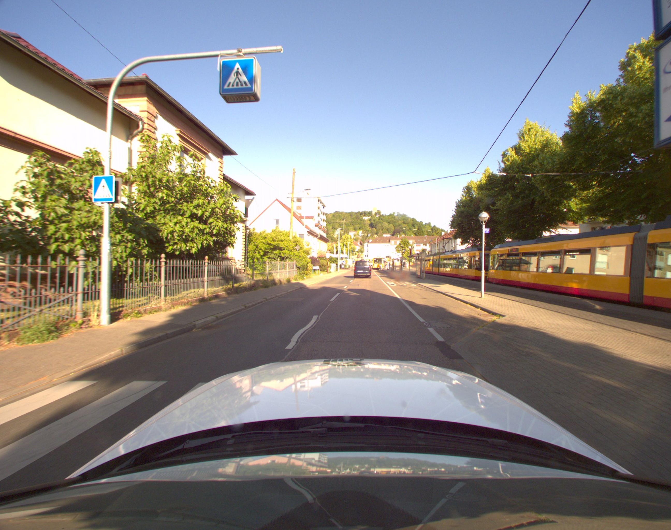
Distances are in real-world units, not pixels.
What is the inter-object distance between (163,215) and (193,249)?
1.46m

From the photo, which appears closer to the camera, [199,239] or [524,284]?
[199,239]

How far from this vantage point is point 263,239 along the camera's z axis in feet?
77.3

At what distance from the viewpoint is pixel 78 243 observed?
6.14 meters

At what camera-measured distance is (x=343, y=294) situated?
1316 cm

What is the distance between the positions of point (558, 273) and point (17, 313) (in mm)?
20956

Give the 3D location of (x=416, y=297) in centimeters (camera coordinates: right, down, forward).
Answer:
(362, 159, 1197)

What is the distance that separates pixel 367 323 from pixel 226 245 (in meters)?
7.81

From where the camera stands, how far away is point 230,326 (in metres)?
6.86

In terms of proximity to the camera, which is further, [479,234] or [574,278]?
[479,234]

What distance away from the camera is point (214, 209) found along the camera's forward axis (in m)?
9.56

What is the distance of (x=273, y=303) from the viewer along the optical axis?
1043cm

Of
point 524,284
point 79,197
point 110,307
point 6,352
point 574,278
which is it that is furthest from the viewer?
point 524,284

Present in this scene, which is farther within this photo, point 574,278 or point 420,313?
point 574,278

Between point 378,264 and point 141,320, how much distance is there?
6308cm

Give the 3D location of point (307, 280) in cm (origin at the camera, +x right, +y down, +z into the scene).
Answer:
(-296, 156, 2267)

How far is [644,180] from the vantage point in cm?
1286

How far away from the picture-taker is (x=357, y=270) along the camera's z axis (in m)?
27.3

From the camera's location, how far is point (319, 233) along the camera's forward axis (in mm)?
57033

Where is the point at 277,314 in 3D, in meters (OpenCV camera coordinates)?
(-2.00, 1.62, 8.06)

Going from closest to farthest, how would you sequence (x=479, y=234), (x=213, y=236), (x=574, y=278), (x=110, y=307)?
(x=110, y=307), (x=213, y=236), (x=574, y=278), (x=479, y=234)

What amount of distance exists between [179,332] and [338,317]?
4.03m

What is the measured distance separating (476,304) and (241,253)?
17.2 metres
